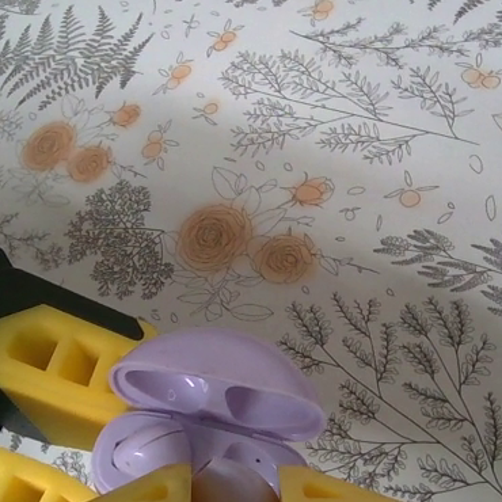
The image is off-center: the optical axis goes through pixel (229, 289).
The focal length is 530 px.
State the position of the earbud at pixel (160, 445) relative to the fingertips of the gripper as x, y, z values in m, with the camera axes being x forward, y right, z down. (0.018, -0.016, -0.003)
